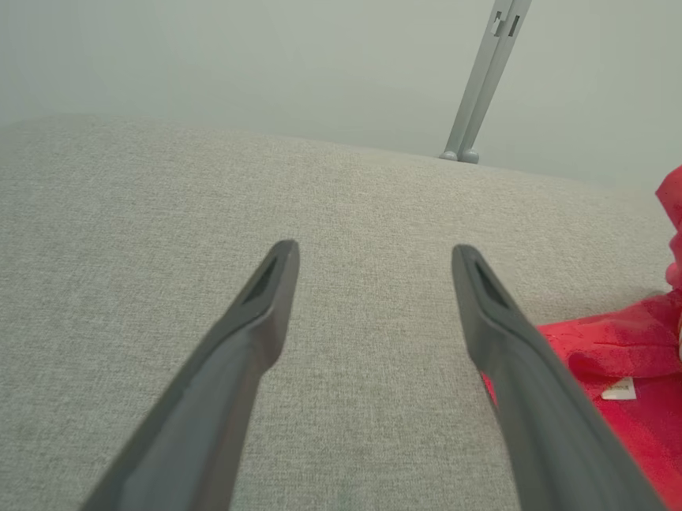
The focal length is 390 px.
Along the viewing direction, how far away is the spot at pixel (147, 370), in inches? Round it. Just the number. 8
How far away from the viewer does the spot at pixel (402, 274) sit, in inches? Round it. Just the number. 11
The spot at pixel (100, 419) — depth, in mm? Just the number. 181
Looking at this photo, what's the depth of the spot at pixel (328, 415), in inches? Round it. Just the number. 8
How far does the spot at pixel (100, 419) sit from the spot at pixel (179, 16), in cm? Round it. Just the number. 61
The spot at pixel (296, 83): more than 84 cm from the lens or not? no
